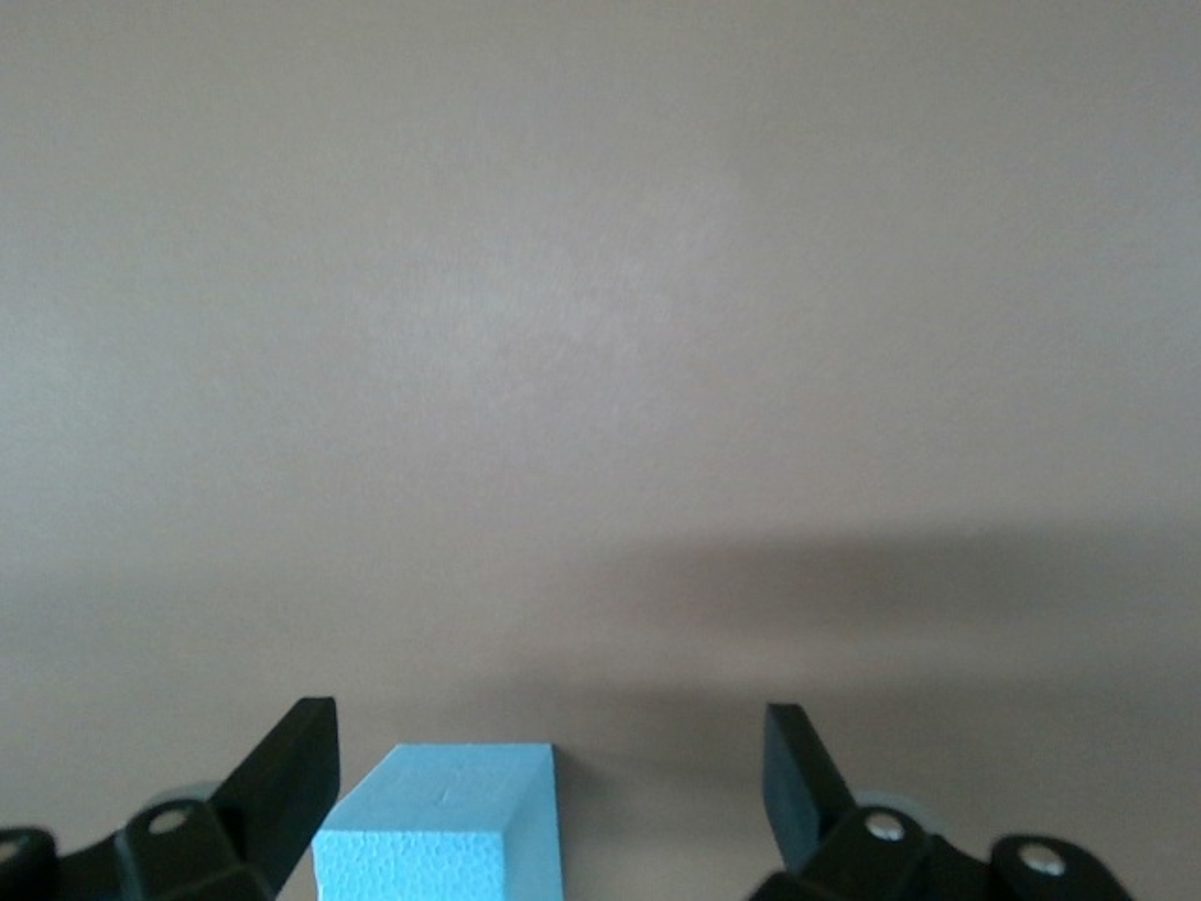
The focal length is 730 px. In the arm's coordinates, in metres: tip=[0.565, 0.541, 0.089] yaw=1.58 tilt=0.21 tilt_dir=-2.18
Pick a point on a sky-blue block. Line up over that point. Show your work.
Sky-blue block: pixel (447, 821)
Where the gripper would land: (617, 624)
Gap right in the image ≈ -0.038 m
Gap up in the image ≈ -0.041 m
Image right, in the arm's axes = (cos(yaw), sin(yaw)) = (cos(1.58), sin(1.58)) = (-0.009, 1.000)
Image up, in the arm's axes = (-sin(yaw), cos(yaw)) = (-1.000, -0.009)
Move = gap right × image right + gap up × image up = -0.038 × (-0.009, 1.000) + (-0.041) × (-1.000, -0.009) = (0.041, -0.038) m
Target = tip + move = (0.565, 0.541) + (0.041, -0.038) = (0.606, 0.503) m
Distance to move = √(0.041² + (-0.038)²) = 0.056 m
Lined up before the move (within 0.02 m)? 0.056 ≥ 0.02, so no
